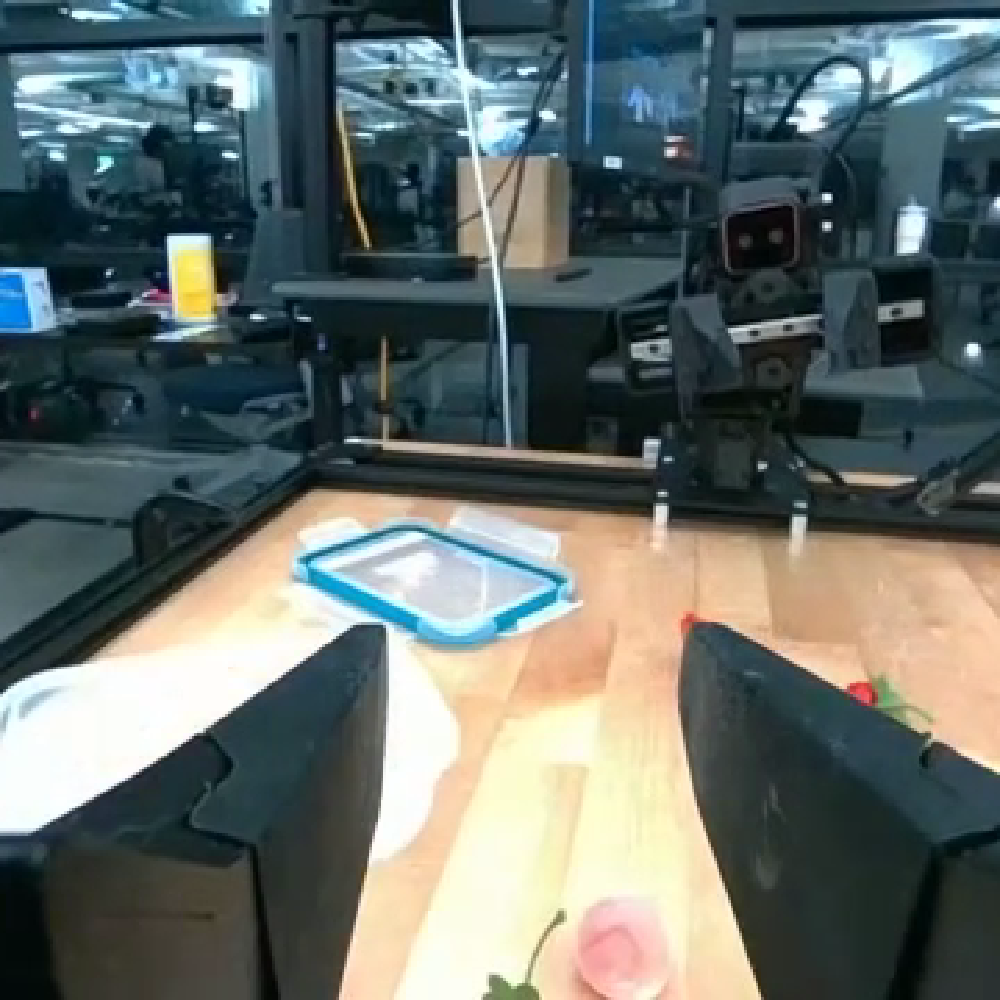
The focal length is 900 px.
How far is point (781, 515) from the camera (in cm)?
72.0
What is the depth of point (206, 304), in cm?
224.7
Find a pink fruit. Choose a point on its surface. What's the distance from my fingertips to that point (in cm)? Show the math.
Where the fingertips would meet: at (542, 667), depth ≈ 11.0 cm
Pink fruit: at (620, 943), depth ≈ 30.8 cm
Forward = object depth - fingertip depth = 30.8 - 11.0 = 19.8 cm
Right of the fingertips ≈ 4.6 cm
Down from the fingertips ≈ 13.0 cm
Total distance = √(forward² + right² + down²) = √(19.8² + 4.6² + 13.0²) = 24.1 cm
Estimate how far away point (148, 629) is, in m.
0.55
